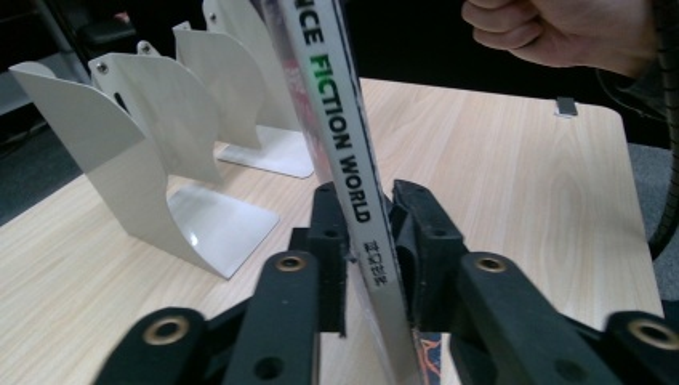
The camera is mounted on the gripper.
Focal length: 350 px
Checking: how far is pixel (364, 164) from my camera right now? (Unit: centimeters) 6.8 centimetres.
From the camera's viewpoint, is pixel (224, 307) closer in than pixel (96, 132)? No.
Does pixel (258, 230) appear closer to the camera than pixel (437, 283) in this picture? No.
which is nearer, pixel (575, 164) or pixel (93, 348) Pixel (93, 348).
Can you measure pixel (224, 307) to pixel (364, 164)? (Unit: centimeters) 25.4 centimetres.
